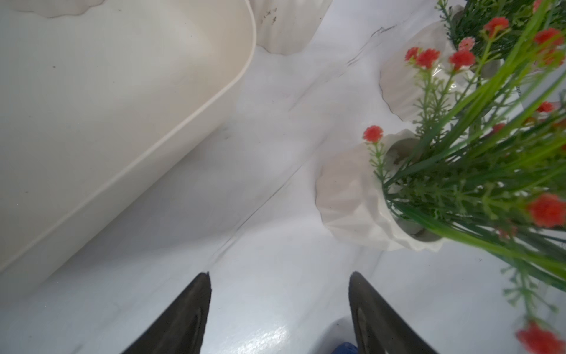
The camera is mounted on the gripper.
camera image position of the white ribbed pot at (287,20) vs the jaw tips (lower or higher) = higher
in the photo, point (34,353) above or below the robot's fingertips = below
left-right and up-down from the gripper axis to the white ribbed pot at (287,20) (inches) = right 0, then up 5
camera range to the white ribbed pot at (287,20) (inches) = 7
